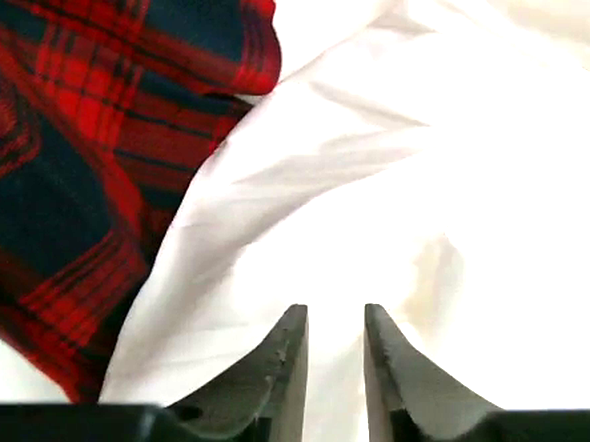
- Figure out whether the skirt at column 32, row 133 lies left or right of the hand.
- left
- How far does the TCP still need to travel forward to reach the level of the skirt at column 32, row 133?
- 31 millimetres
